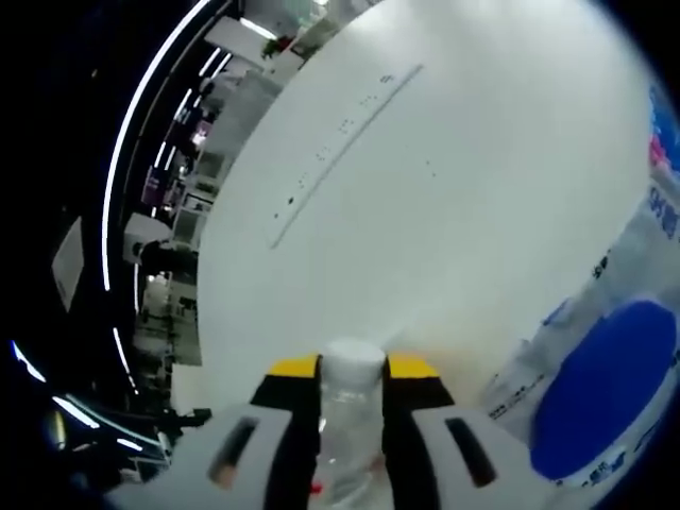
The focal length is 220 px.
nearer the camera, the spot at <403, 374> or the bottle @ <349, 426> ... the spot at <403, 374>
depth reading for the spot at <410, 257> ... 0.142m
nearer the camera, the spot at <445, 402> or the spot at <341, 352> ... the spot at <445, 402>
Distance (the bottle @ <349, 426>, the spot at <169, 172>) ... 3.703m
